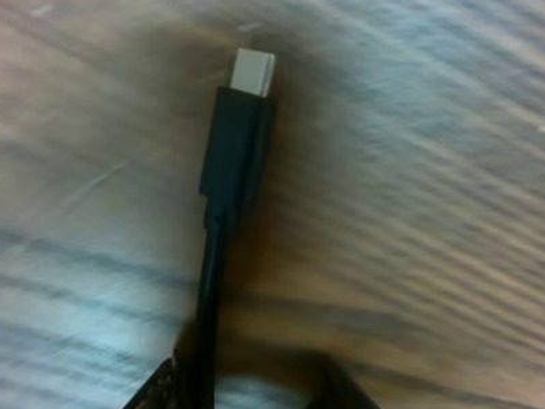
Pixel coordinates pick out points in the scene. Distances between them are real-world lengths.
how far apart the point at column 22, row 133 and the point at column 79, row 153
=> Approximately 1.2 cm
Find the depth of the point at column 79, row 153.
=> Approximately 8.9 cm
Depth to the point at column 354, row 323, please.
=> Approximately 9.7 cm
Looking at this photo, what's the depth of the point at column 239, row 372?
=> Approximately 9.9 cm
